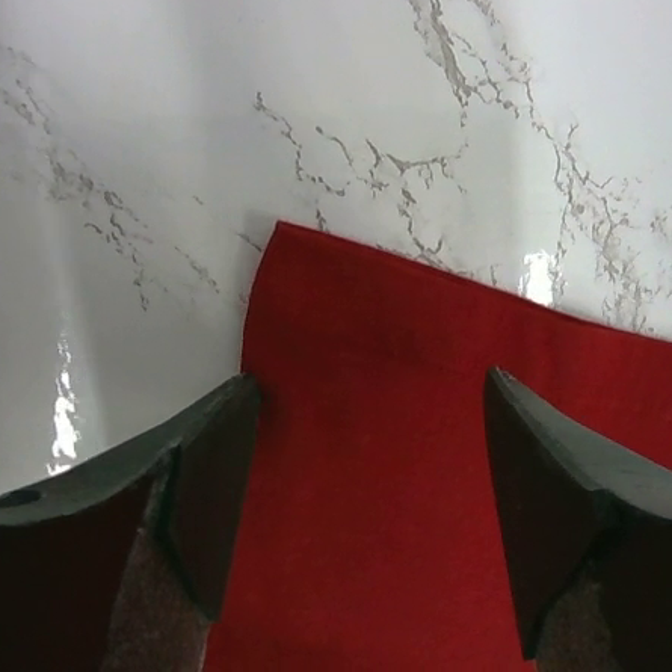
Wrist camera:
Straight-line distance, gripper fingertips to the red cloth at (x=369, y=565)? That's about 5.8 cm.
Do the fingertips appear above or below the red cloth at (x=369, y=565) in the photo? In the photo, the fingertips are above the red cloth at (x=369, y=565).
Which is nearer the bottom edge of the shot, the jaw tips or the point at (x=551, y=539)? The point at (x=551, y=539) is nearer the bottom of the shot than the jaw tips.
